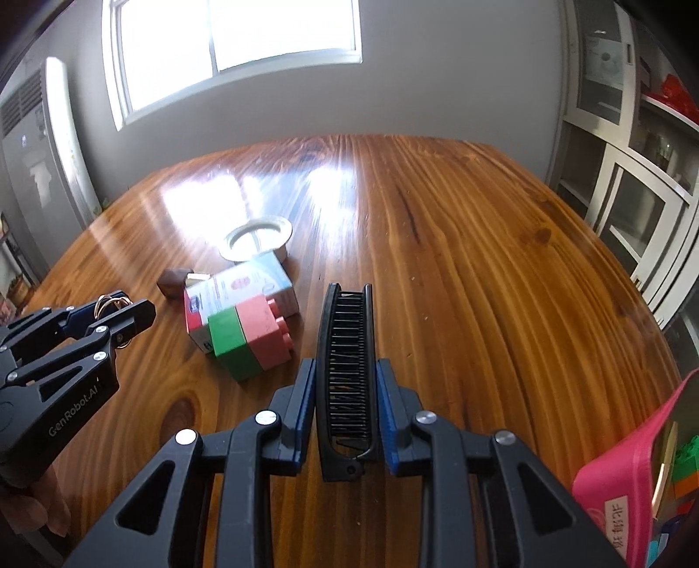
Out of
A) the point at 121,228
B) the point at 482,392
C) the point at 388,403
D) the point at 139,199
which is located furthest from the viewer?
the point at 139,199

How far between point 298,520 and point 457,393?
109 millimetres

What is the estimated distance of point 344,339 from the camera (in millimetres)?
126

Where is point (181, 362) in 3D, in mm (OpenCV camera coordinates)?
(-114, 44, 160)

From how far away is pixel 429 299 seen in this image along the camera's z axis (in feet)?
0.616

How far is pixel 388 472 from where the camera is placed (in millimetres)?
111

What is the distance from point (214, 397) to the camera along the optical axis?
14.3 centimetres

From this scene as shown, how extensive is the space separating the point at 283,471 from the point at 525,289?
217mm

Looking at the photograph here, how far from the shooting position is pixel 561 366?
0.137 metres

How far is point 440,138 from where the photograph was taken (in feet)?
1.767

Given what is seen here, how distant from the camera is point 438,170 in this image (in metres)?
0.369

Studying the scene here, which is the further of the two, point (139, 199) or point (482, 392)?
point (139, 199)

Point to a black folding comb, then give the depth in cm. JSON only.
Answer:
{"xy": [347, 331], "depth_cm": 12.9}

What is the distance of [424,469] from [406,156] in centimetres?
47.8

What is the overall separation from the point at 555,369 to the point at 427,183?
28.5cm

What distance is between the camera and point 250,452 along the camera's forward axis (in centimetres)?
6.1

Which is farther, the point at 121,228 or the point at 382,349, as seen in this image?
the point at 121,228

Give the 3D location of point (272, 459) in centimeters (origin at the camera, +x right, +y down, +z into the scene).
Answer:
(-2.0, 4.6, 6.5)

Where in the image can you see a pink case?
(629, 476)
